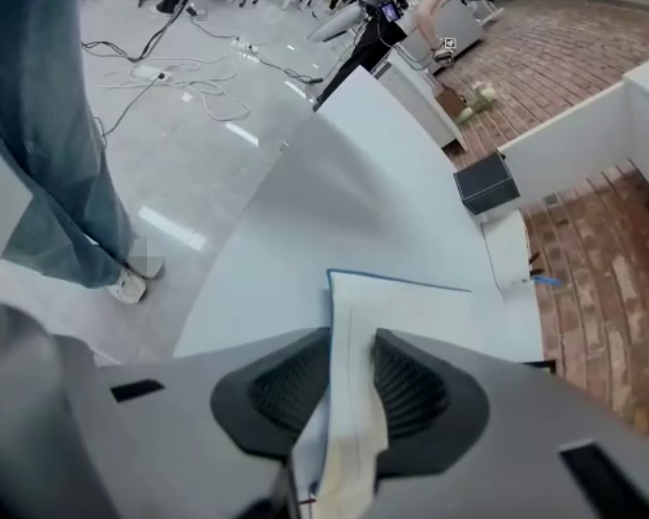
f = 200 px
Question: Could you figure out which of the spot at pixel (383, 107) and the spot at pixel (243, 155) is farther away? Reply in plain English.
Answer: The spot at pixel (243, 155) is the more distant one.

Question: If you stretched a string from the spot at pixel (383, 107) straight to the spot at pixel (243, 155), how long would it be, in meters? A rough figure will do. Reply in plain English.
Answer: Straight line: 0.92 m.

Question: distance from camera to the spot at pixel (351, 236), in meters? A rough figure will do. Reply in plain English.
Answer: Roughly 0.17 m.

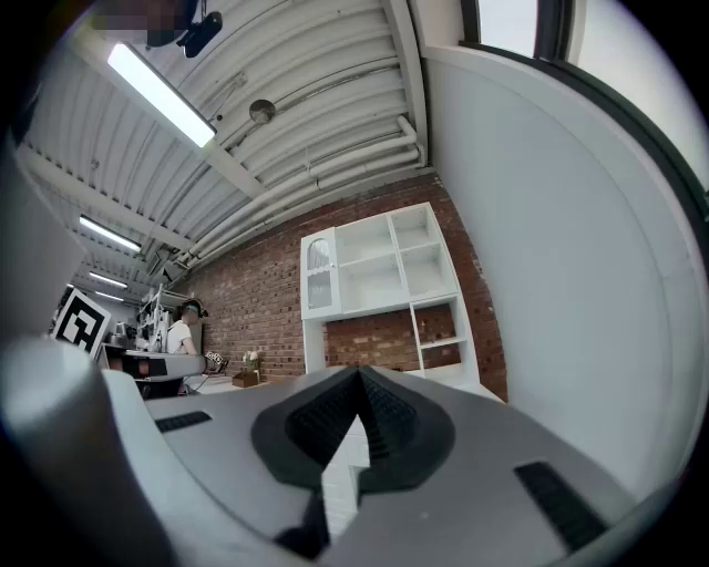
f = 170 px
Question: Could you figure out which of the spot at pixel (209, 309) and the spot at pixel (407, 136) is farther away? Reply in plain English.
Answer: The spot at pixel (209, 309) is the more distant one.

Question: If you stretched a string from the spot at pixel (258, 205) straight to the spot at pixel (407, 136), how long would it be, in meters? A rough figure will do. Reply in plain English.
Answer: Straight line: 1.56 m.

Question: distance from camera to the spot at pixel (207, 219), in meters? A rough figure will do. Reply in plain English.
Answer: Roughly 1.96 m.

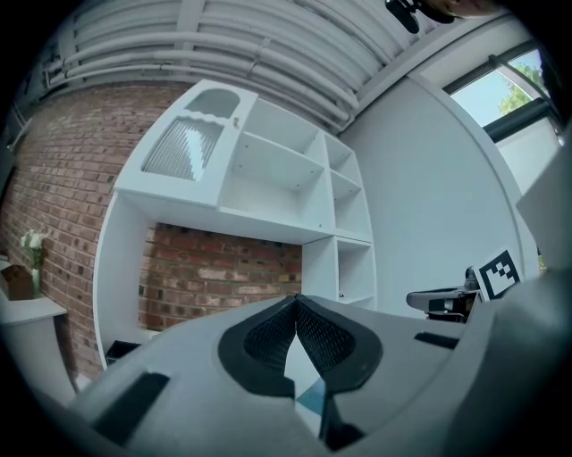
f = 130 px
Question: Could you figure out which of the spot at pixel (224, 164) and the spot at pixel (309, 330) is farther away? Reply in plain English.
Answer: The spot at pixel (224, 164) is the more distant one.

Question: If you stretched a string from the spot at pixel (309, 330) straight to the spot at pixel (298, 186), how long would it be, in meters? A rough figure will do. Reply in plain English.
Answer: Straight line: 0.71 m.

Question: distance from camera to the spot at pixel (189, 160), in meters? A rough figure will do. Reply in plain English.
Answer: Roughly 0.29 m.

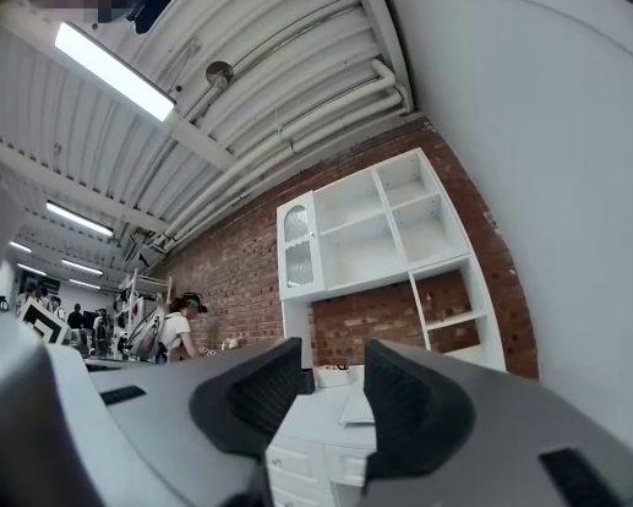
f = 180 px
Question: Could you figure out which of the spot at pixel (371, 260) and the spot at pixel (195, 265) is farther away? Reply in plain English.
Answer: The spot at pixel (195, 265) is the more distant one.

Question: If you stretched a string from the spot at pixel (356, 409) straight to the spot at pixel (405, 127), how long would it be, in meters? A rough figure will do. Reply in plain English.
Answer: Straight line: 1.91 m.

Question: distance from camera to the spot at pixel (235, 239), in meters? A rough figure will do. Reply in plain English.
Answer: Roughly 2.00 m.

